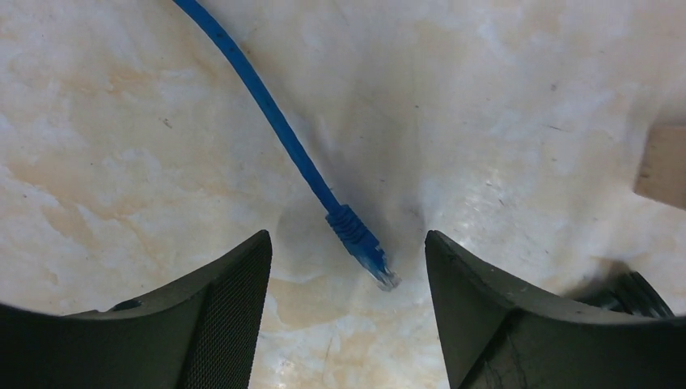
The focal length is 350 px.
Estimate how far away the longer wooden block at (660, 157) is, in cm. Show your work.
Real size ≈ 3.0 cm
Edges: (660, 126), (660, 201)
Size in pixels = 201 - 126 = 75 px
Distance = focal length × real size / size in pixels = 350 × 3.0 / 75 = 14.0 cm
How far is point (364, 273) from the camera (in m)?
0.163
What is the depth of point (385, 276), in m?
0.151
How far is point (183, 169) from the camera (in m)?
0.152
